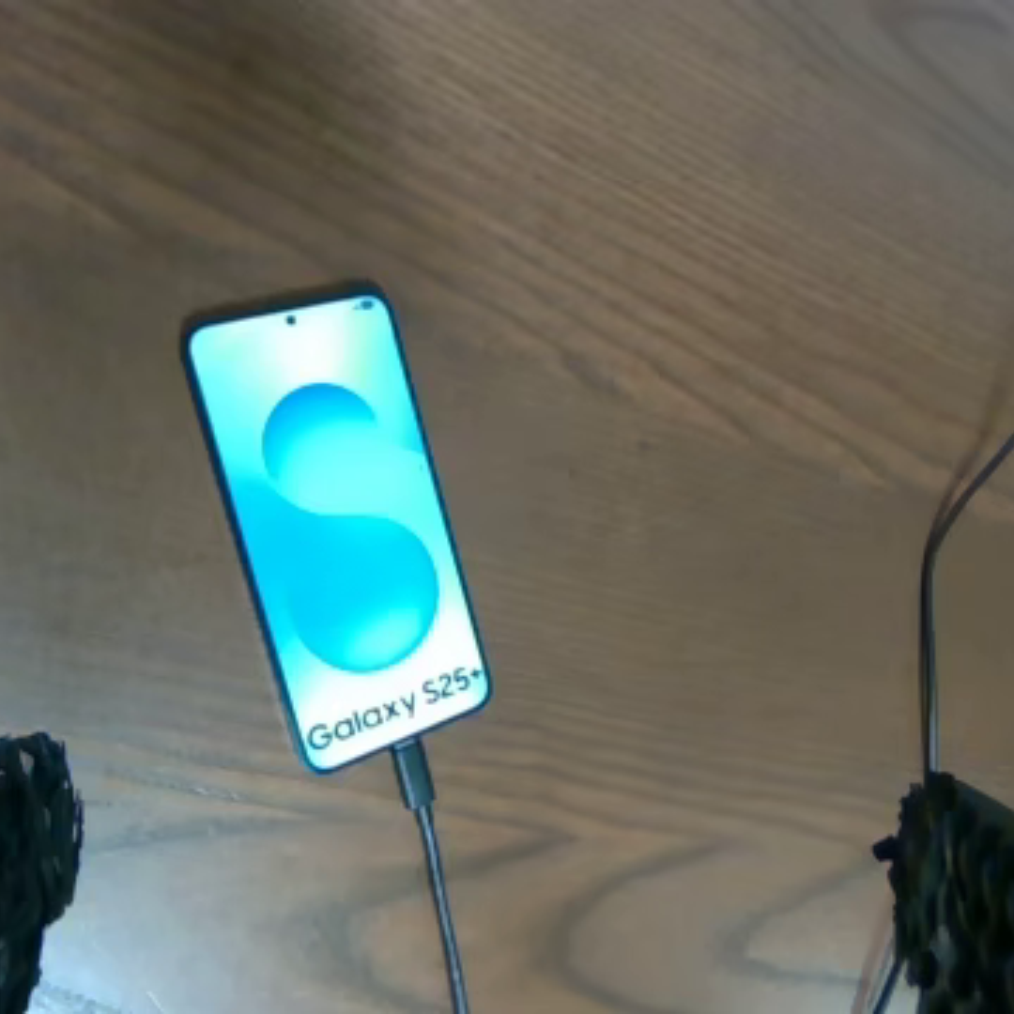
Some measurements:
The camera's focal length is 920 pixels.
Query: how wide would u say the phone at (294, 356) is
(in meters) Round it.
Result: 0.07 m.
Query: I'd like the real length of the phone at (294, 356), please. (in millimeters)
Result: 160 mm.
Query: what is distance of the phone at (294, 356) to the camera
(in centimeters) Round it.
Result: 31 cm.
